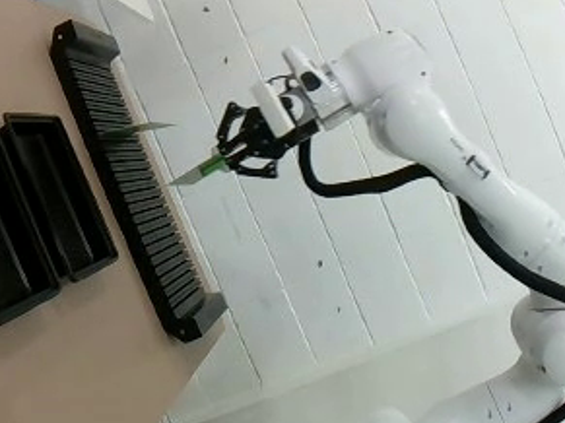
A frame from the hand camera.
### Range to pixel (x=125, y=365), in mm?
783 mm

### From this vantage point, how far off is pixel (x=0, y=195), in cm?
64.1 cm

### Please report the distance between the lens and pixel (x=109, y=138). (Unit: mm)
974 mm

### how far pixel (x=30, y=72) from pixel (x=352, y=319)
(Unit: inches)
60.1 in

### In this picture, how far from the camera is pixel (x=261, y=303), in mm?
2217 mm

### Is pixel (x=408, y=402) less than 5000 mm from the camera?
yes

